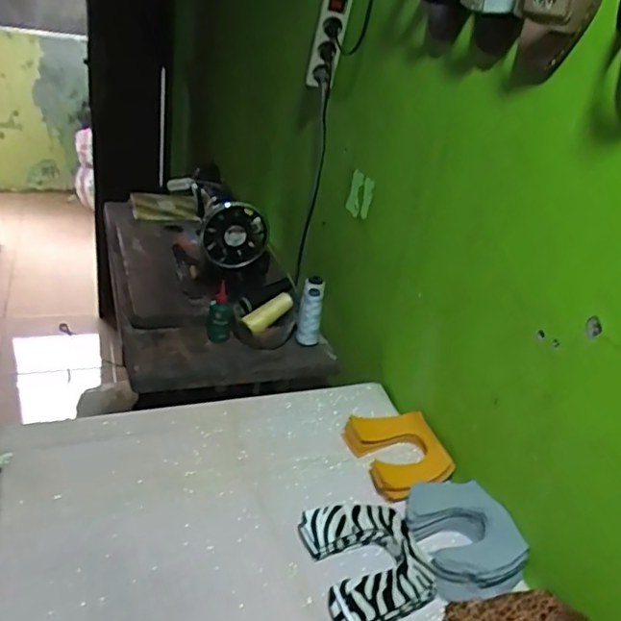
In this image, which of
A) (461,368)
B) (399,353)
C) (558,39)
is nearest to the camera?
(558,39)

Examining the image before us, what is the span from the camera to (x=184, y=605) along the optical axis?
642 mm

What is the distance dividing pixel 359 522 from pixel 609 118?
21.12 inches

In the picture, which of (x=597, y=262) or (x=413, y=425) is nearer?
(x=597, y=262)

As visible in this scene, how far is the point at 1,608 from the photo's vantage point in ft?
1.95

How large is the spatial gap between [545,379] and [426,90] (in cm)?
45.9

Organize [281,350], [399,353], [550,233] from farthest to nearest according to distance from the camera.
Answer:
[281,350], [399,353], [550,233]

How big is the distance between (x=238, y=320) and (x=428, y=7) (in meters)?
0.60

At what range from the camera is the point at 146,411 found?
0.90 metres

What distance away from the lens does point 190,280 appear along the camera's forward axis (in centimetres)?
125.5

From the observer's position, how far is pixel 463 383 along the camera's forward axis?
83.5cm

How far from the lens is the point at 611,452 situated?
59.6 cm

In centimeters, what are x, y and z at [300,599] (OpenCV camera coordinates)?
(-1.2, 33.4, 66.7)

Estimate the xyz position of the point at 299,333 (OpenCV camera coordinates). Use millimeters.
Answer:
(-22, 45, 1140)

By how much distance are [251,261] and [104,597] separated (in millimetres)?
689

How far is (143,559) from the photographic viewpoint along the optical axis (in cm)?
68.1

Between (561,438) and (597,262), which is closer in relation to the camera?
(597,262)

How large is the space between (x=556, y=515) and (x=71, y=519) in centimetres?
58.0

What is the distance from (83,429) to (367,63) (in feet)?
2.41

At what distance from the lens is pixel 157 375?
3.317 feet

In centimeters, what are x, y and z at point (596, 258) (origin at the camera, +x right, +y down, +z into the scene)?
(29.1, -5.3, 58.8)

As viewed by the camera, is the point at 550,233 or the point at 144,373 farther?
the point at 144,373

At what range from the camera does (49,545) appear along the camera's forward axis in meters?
0.67
